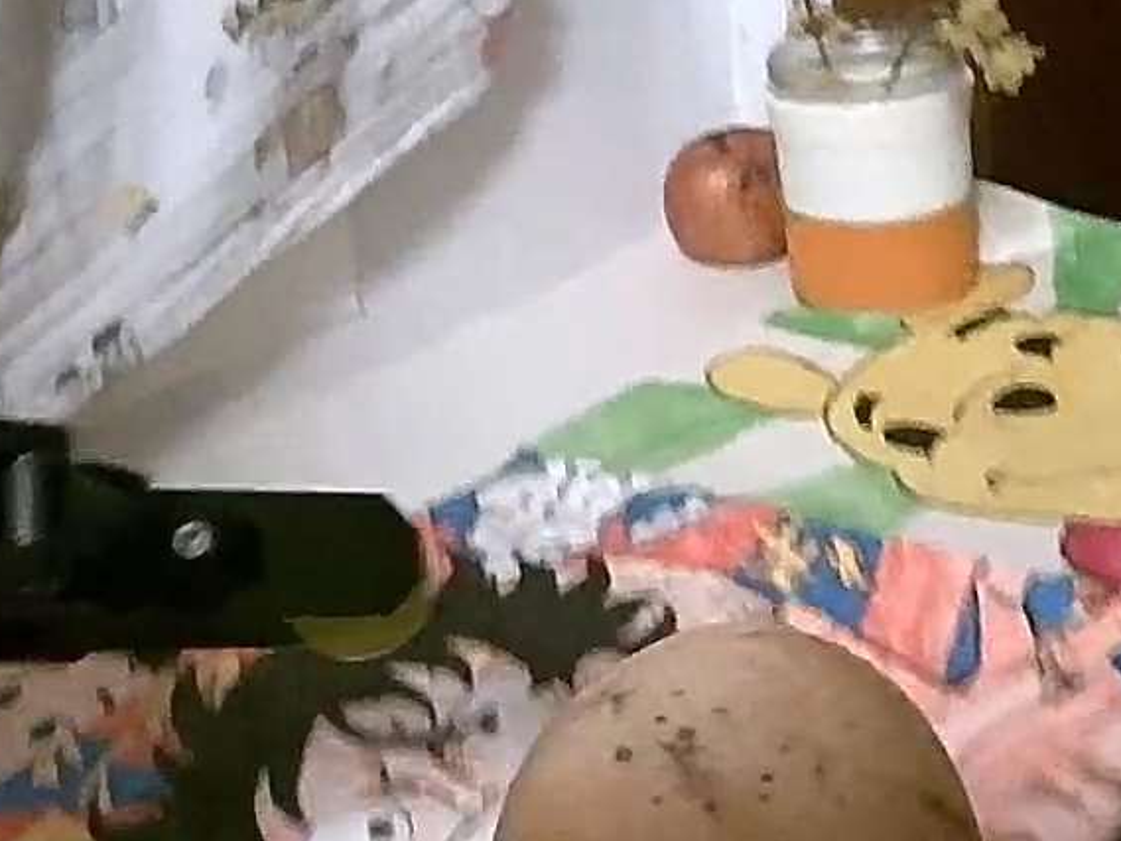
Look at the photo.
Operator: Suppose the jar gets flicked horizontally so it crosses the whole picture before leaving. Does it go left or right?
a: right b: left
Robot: b
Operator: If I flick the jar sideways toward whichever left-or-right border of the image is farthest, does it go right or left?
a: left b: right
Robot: a
